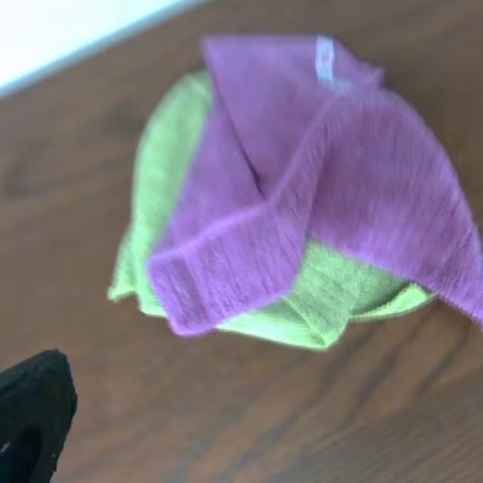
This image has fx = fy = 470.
From where the picture was taken, the purple cloth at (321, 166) is about 10.4 inches away.
In the photo, the purple cloth is found to the right of the gripper.
